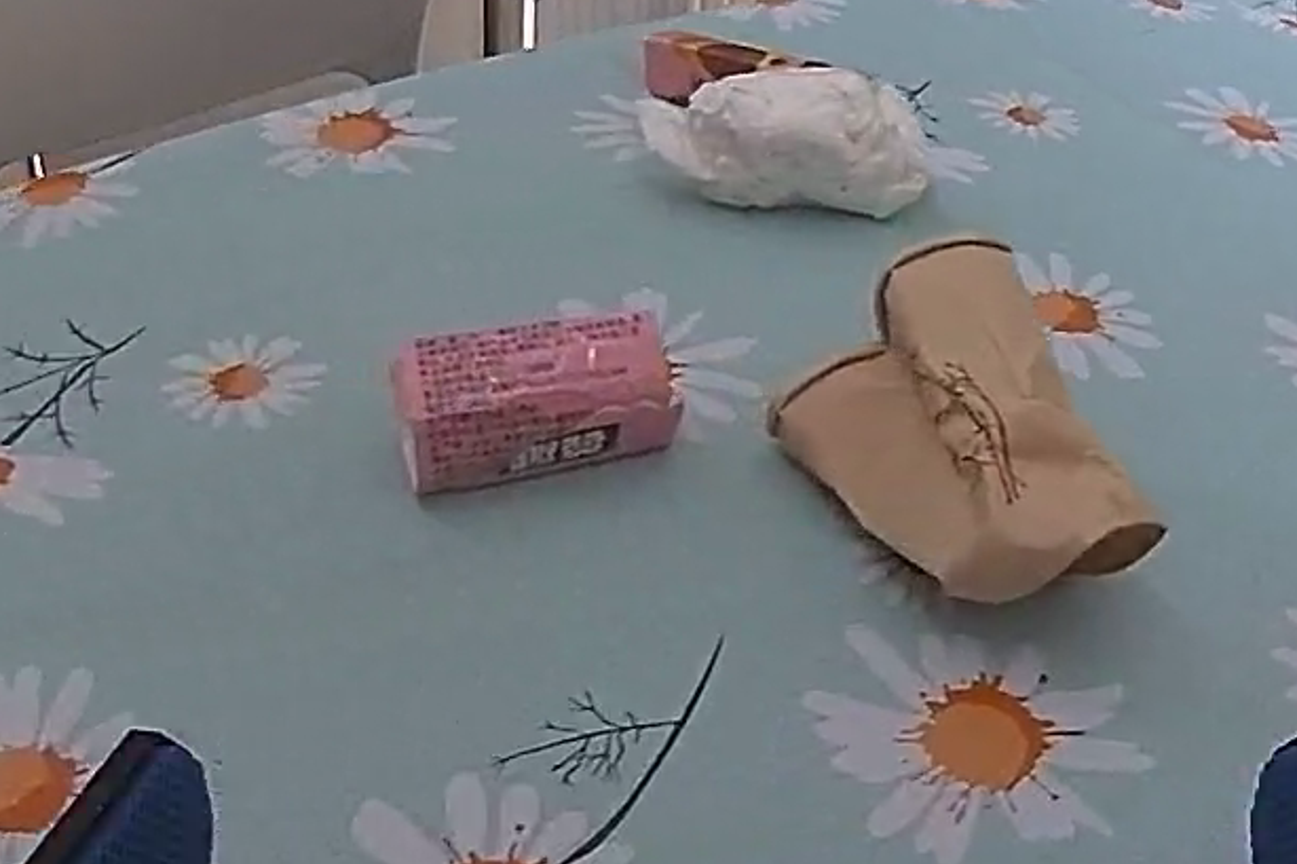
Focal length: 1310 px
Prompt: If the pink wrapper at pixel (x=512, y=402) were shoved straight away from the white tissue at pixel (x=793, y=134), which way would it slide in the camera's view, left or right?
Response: left

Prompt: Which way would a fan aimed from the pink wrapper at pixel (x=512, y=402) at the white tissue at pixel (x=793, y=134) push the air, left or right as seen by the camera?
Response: right

